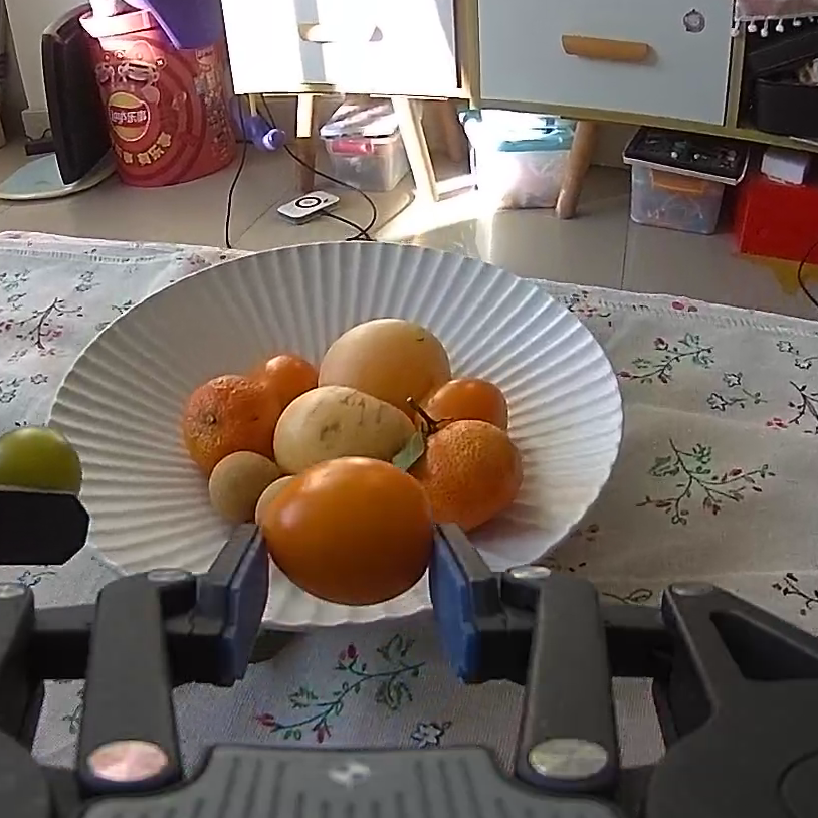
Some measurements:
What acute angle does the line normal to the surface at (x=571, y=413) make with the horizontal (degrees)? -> 62
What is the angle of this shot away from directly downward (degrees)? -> 50
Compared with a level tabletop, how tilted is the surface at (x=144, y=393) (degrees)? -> 27
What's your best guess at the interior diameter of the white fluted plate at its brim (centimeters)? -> 20
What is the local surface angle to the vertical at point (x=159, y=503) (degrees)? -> 62
